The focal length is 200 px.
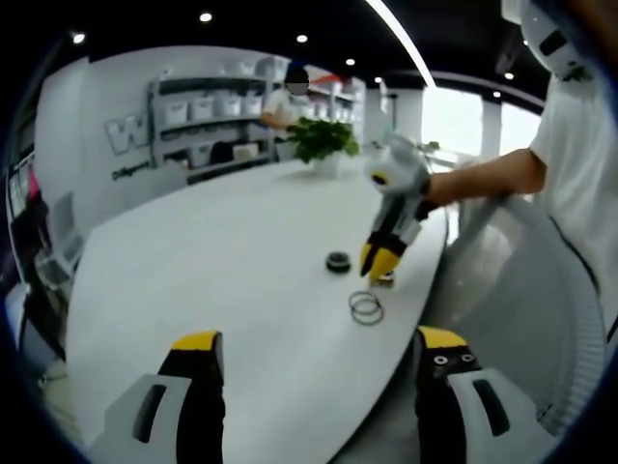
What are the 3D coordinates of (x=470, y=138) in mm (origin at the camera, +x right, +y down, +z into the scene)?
(3684, -2309, 3377)

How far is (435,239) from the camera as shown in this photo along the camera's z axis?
42.6cm

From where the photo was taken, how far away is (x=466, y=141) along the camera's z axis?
11.387ft

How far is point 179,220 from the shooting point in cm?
55.1

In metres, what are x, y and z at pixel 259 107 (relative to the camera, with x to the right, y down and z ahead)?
(-0.672, -1.579, 2.097)

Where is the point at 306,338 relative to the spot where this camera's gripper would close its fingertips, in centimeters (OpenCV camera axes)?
(-1.3, 6.3, 11.0)

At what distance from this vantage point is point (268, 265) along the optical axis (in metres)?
0.356

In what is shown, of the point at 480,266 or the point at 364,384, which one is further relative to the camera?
the point at 480,266

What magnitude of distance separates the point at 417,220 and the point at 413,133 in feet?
17.520

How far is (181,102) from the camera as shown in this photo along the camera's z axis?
4.590ft

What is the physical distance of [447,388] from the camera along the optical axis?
4.9cm

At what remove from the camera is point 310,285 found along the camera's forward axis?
0.311 metres

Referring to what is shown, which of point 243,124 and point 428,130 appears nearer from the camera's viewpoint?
point 243,124

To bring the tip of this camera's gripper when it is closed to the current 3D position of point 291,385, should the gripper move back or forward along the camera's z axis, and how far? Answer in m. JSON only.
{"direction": "forward", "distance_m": 0.056}

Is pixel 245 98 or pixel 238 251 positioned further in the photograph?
pixel 245 98

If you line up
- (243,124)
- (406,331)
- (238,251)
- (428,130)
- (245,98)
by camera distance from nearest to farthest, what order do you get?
(406,331) → (238,251) → (245,98) → (243,124) → (428,130)

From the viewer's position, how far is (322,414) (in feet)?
0.465

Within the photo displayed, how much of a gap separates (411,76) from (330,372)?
5.957 m

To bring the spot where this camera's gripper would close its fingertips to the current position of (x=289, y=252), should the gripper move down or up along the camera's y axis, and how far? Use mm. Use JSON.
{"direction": "up", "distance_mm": 28}

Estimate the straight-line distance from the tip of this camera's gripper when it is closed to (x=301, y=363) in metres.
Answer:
0.115

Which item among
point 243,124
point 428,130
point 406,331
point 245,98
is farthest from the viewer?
point 428,130

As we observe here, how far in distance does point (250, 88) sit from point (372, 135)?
345.6 cm

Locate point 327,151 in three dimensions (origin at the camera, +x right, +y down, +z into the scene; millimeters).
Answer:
(62, -390, 880)

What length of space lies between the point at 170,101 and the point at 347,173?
240.0 centimetres

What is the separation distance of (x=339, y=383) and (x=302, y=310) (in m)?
0.114

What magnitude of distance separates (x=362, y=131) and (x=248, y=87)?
3113 millimetres

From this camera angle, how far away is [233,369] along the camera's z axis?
18.1 cm
